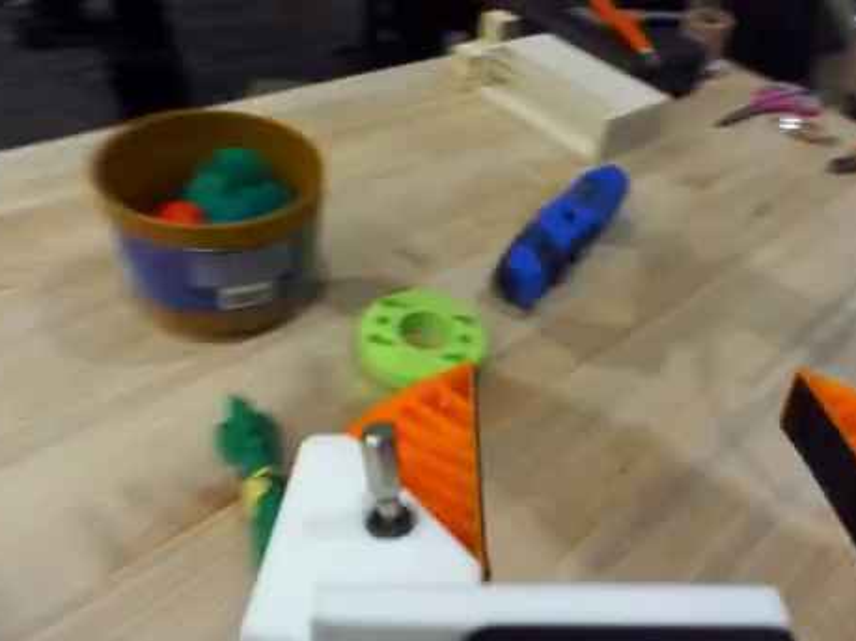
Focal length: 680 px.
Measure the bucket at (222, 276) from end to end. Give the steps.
Actual size ≈ 16.0 cm
Opposite edges: (207, 110), (207, 336)
Size in the image = 336 - 110 = 226 px
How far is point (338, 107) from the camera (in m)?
0.708
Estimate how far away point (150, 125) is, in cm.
45.1
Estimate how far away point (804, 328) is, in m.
0.560
